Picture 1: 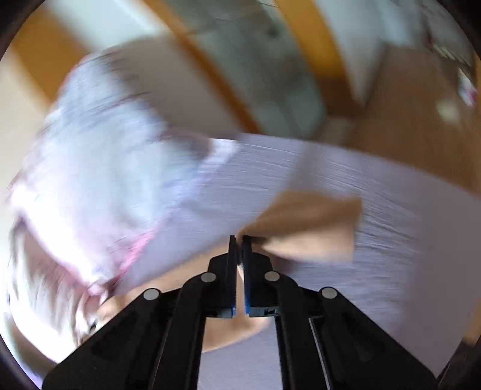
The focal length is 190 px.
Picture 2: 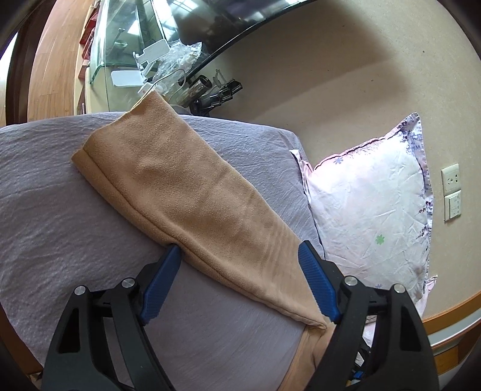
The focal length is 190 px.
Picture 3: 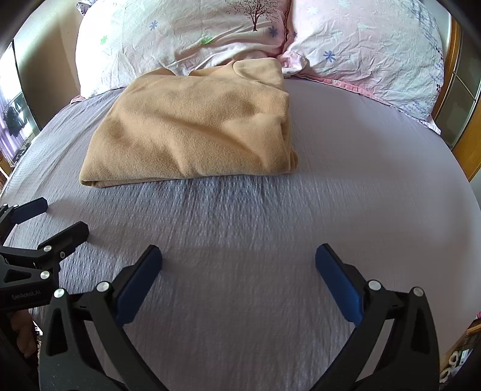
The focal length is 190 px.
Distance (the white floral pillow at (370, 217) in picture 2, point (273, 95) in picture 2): 44 cm
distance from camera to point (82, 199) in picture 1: 21 cm
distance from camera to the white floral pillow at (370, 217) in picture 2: 31 cm
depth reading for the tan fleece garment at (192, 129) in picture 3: 12 cm
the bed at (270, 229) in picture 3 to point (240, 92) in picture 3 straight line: 11 cm
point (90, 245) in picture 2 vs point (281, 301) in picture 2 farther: point (281, 301) in picture 2
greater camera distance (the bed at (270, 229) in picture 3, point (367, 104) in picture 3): point (367, 104) in picture 3
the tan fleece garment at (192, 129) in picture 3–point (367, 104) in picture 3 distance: 36 cm
